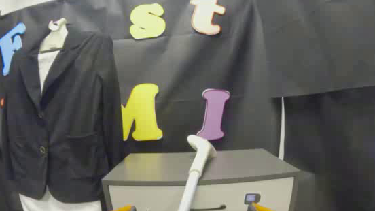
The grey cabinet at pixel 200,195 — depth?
The grey cabinet at pixel 200,195 sits about 51.3cm away.

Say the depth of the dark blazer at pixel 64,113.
62.0cm.

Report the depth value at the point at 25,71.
About 60.3cm from the camera.

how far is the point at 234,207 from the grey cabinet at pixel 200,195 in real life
10.4cm

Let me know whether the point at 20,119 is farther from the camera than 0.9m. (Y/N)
N.

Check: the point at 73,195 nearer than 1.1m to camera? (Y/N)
Y.

